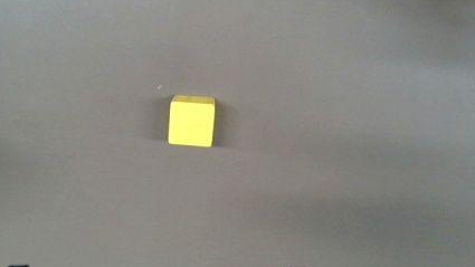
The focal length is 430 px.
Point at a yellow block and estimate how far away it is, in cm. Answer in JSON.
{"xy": [191, 125], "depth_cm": 48.3}
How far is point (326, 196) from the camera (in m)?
0.54
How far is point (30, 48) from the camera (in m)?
0.53
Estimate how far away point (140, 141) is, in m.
0.54
